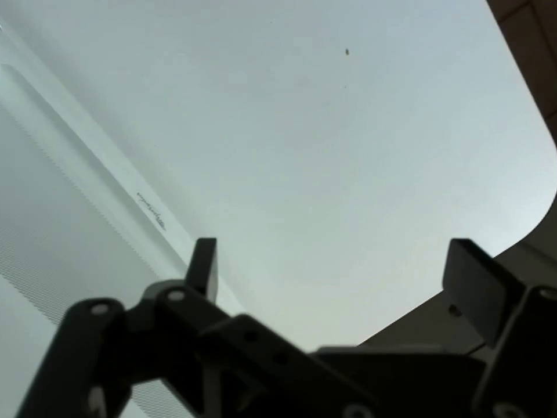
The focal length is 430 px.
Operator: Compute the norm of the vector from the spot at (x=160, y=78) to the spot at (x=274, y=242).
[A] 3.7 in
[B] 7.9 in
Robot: B
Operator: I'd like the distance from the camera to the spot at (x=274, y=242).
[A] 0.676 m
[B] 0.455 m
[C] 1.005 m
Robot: B
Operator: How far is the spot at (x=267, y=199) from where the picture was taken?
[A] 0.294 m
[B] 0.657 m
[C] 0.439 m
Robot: C
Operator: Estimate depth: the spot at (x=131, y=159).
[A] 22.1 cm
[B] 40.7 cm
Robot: B
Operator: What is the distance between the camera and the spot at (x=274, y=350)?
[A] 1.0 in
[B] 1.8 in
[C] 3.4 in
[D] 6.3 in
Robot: C
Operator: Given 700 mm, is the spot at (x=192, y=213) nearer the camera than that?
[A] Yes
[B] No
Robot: A
